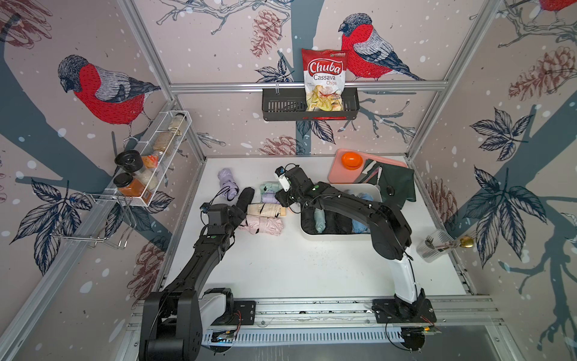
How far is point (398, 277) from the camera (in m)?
0.602
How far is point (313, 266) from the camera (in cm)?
85.5
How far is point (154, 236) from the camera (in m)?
0.874
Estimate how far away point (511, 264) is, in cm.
70.7
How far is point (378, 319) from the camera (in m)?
0.731
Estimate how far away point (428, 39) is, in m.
0.836
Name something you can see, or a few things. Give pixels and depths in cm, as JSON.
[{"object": "black umbrella in box", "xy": [307, 214], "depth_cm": 92.6}, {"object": "black folded umbrella", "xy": [332, 218], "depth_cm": 92.4}, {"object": "black crumpled umbrella front", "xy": [343, 222], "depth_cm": 91.1}, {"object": "pale teal folded umbrella", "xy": [320, 223], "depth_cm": 89.6}, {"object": "pink folded umbrella", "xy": [255, 225], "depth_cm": 90.8}, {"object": "white wire spice rack", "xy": [139, 174], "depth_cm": 65.7}]
